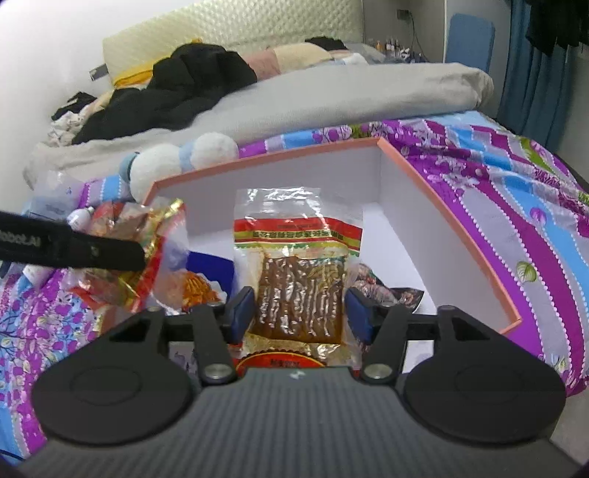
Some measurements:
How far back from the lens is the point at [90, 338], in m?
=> Roughly 0.293 meters.
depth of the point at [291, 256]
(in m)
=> 0.157 meters from the camera.
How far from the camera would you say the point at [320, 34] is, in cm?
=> Roughly 153.5 centimeters.
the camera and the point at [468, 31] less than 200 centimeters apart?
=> Yes
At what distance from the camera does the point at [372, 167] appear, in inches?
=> It's 15.6 inches away.
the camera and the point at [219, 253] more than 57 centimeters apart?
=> No
